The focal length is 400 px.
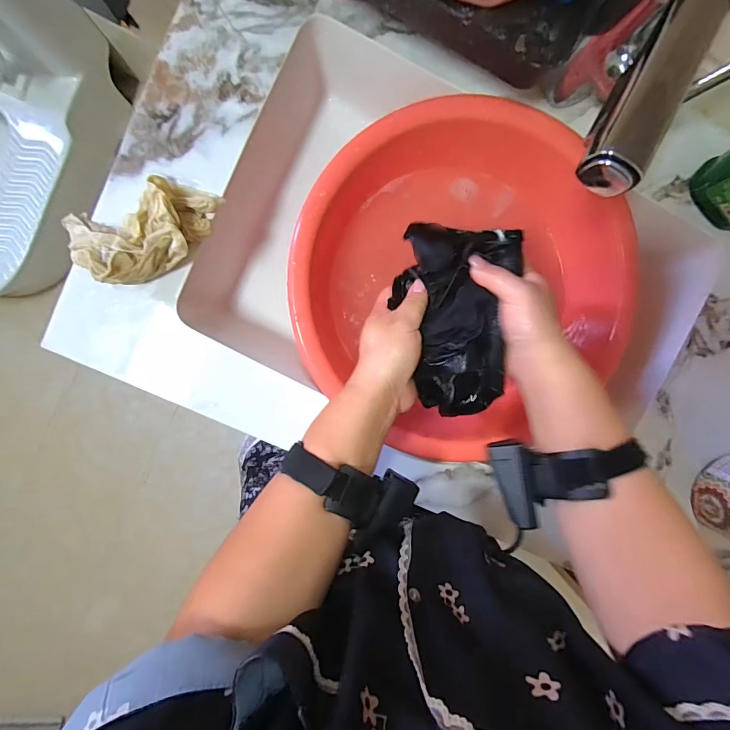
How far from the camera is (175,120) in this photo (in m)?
0.368

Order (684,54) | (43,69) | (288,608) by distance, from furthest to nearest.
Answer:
(43,69)
(288,608)
(684,54)

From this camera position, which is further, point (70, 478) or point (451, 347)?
point (70, 478)

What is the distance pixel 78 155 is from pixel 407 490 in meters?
1.071

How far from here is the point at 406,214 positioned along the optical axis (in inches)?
18.49

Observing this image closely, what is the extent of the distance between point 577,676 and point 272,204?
0.502 metres

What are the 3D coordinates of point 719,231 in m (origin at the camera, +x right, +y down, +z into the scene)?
(0.376, -0.142, 0.430)

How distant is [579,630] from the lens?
303 mm

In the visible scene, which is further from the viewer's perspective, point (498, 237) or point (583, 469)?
point (498, 237)

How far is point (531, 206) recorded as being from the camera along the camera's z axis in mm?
468

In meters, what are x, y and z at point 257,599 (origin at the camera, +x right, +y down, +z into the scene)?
(-0.070, 0.153, 0.264)

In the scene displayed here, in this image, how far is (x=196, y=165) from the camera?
0.376 m

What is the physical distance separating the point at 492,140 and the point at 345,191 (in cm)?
16.5

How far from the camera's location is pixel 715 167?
1.291 ft

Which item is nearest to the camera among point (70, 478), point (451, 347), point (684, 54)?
point (684, 54)

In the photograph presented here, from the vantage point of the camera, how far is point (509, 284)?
0.340 metres

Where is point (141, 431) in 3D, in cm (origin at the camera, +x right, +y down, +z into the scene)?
(-88.8, 26.4, 161.1)

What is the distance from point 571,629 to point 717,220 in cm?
43.0

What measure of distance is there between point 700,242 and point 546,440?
1.006ft

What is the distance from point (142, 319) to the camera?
15.63 inches

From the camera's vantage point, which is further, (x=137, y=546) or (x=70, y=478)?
(x=137, y=546)

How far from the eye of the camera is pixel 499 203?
1.553 feet

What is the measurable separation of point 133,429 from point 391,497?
156.0cm
